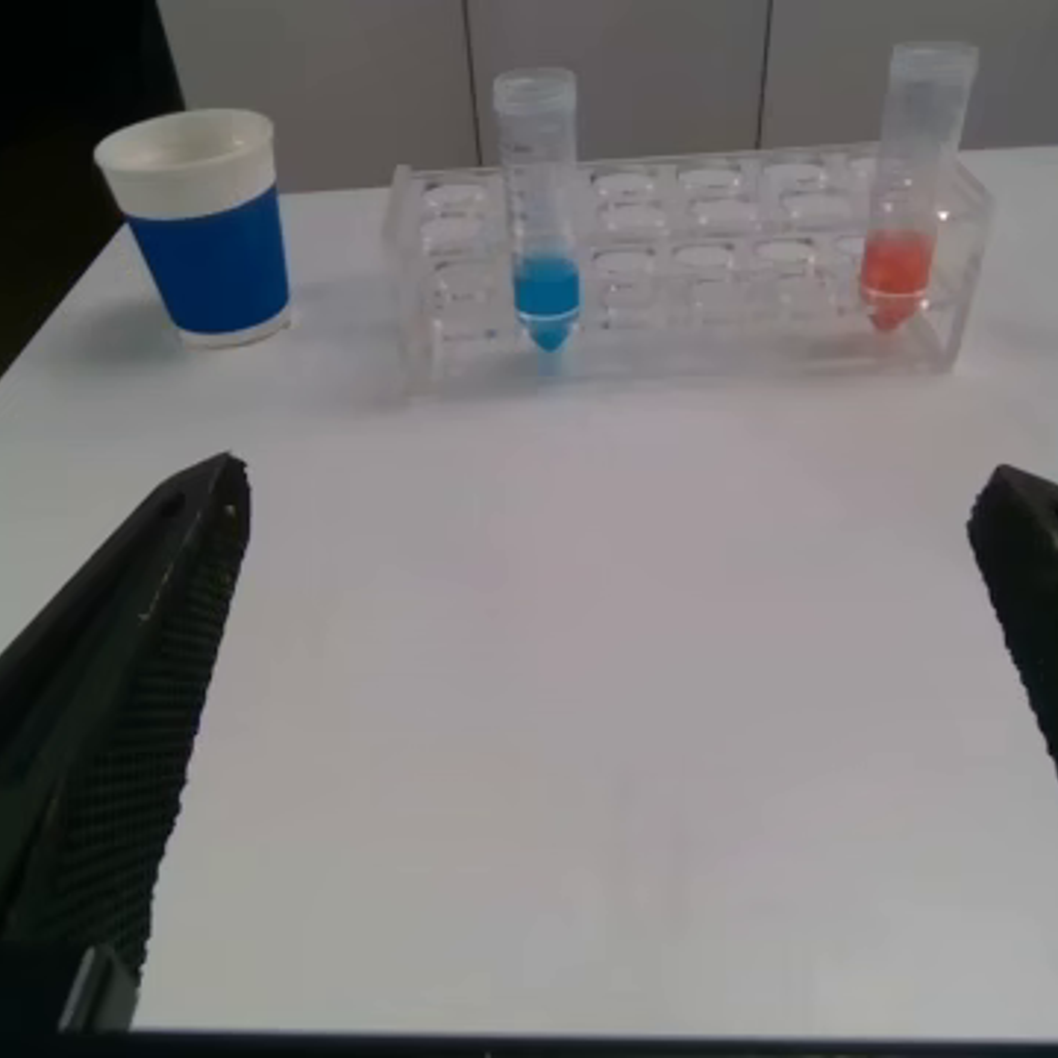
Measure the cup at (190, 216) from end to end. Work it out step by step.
Physical size ≈ 10.9 cm
Opposite edges: (180, 112), (204, 346)
Apparent size = sqrt((204 - 180)^2 + (346 - 112)^2) = 235 px
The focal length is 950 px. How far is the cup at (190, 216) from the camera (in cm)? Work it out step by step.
Distance = focal length * physical size / apparent size = 950 * 10.9 / 235 = 44.1 cm
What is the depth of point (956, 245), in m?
0.381
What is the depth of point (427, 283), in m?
0.400
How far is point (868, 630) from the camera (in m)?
0.301
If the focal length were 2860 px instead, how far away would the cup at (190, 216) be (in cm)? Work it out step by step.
Distance = focal length * physical size / apparent size = 2860 * 10.9 / 235 = 132.7 cm
